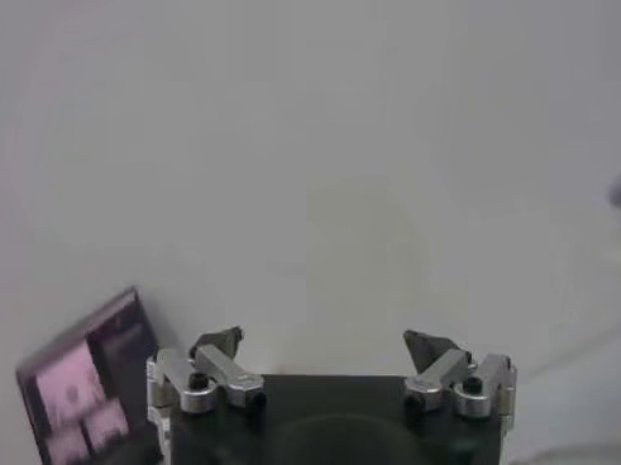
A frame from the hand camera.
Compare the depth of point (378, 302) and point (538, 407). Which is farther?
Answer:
point (378, 302)
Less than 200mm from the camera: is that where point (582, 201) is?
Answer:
no
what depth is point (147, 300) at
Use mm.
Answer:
794mm
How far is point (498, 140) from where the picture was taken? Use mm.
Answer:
629mm
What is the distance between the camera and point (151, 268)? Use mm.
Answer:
792mm
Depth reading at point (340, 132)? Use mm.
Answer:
692mm
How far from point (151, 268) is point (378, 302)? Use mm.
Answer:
433mm
